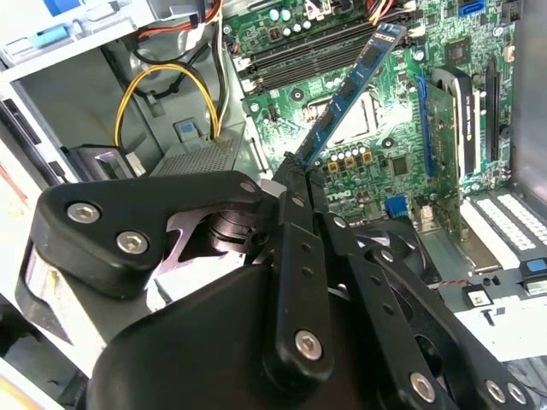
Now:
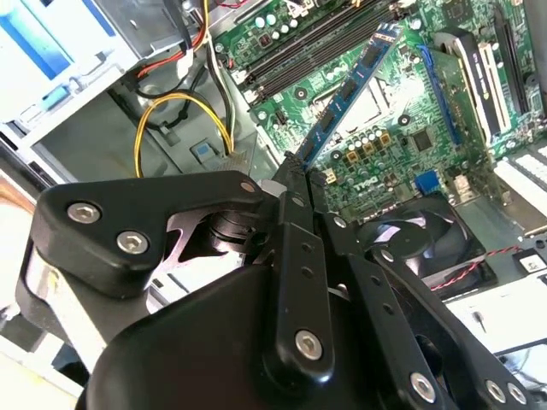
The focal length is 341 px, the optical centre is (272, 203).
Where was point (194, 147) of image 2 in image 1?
[178, 123]
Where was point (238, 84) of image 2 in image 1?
[238, 71]
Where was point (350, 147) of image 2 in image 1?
[333, 157]
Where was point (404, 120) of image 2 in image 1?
[388, 143]
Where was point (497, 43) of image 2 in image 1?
[484, 92]
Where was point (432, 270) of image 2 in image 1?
hidden
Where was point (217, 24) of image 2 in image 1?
[230, 5]
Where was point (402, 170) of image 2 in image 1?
[376, 190]
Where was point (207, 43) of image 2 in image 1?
[216, 22]
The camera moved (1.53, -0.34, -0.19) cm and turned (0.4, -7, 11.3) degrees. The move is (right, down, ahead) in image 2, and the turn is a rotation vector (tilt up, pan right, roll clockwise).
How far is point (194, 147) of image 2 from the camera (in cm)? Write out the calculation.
Same point in image 1: (178, 123)
Lens distortion: small
Without the rotation = (178, 123) rotated by (-0.4, 7, -11.3) degrees = (208, 143)
Parallax in x = 208 - 194 = 14 px
Pixels from centre = 208 - 272 = -64 px
Depth = (focal length × move right - pixels from centre × move ahead) / parallax = (341 × 1.53 - (-64) × (-0.19)) / 14 = (521.73 - 12.16) / 14 = 509.57 / 14 = 36.4 cm
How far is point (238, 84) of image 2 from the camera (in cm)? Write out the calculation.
Same point in image 1: (238, 71)
Lens distortion: small
Without the rotation = (238, 71) rotated by (-0.4, 7, -11.3) degrees = (255, 80)
Parallax in x = 255 - 238 = 17 px
Pixels from centre = 255 - 272 = -17 px
Depth = (focal length × move right - pixels from centre × move ahead) / parallax = (341 × 1.53 - (-17) × (-0.19)) / 17 = (521.73 - 3.23) / 17 = 518.5 / 17 = 30.5 cm
